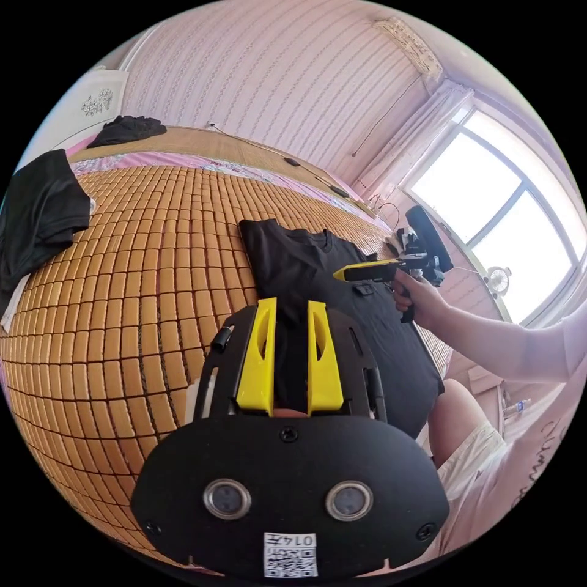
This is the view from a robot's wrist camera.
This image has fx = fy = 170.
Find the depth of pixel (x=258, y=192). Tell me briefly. Somewhere near 485 mm.
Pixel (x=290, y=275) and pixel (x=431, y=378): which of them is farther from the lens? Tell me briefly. Pixel (x=431, y=378) is more distant.
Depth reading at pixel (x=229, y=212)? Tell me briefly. The camera is 348 mm from pixel (x=229, y=212).
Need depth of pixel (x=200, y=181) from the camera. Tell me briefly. 372 mm, roughly.
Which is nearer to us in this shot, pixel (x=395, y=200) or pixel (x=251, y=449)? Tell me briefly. It's pixel (x=251, y=449).
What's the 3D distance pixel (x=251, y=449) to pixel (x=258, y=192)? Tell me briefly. My estimate is 602 mm.
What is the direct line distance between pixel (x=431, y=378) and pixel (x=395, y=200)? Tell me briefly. The distance is about 2003 mm.
